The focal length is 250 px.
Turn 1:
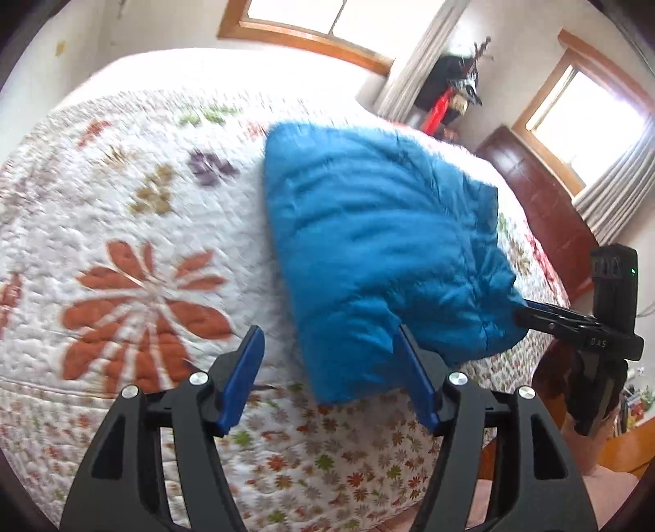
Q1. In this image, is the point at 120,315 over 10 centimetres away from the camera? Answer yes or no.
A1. yes

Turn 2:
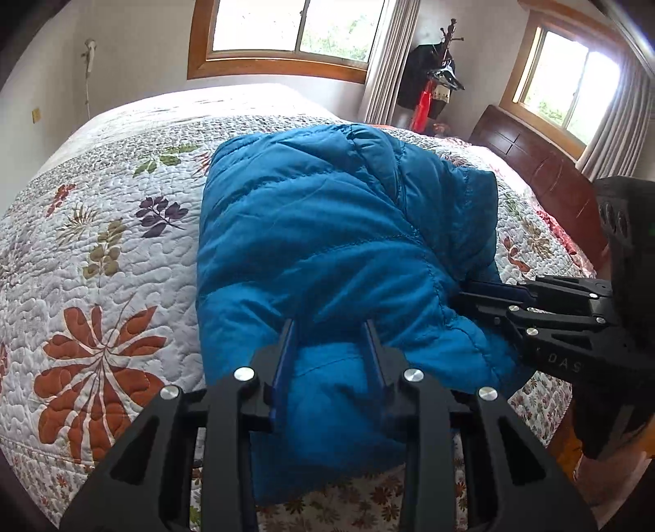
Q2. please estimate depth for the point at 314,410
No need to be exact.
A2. 9 centimetres

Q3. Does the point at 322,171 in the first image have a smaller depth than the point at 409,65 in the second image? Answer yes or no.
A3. yes

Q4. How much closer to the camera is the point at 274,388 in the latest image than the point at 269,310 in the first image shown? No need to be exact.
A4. 13 centimetres

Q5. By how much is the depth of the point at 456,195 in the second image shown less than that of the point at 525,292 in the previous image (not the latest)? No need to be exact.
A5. 32 centimetres

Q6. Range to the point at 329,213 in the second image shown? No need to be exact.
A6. 15 centimetres

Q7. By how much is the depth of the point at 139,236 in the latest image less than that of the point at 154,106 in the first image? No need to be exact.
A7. 11 centimetres

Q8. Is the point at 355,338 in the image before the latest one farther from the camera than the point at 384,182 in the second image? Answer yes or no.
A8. no

